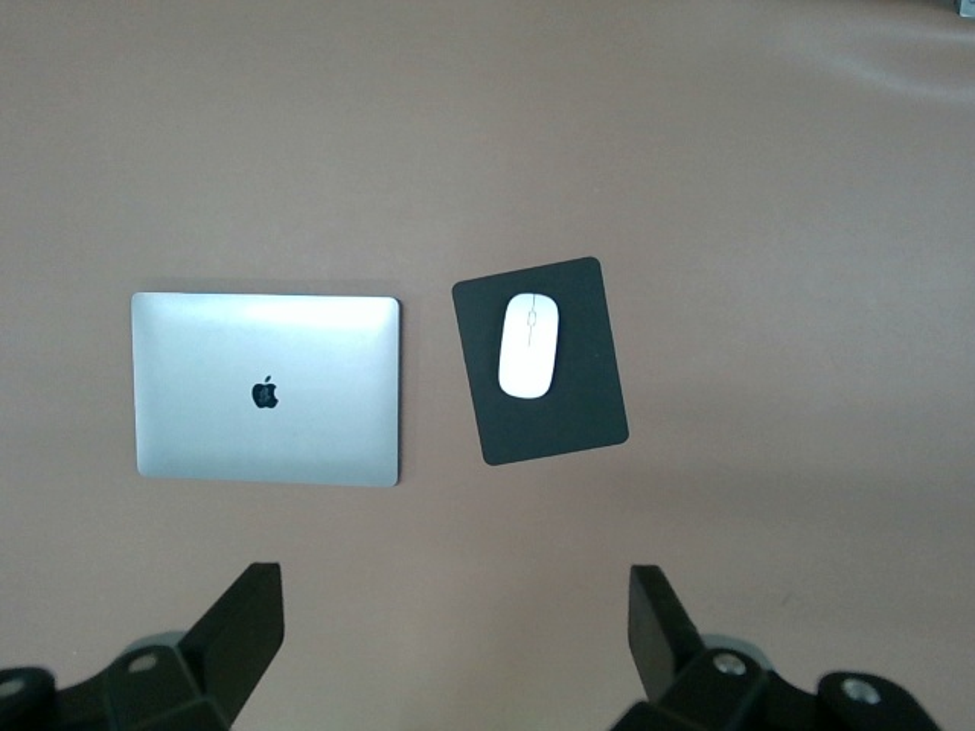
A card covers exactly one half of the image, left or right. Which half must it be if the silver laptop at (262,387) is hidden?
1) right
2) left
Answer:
2)
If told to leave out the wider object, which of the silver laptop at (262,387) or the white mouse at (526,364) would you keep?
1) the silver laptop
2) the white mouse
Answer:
2)
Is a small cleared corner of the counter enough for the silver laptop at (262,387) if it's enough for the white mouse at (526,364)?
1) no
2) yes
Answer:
1)
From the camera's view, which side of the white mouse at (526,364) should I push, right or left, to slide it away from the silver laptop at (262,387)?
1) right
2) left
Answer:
2)
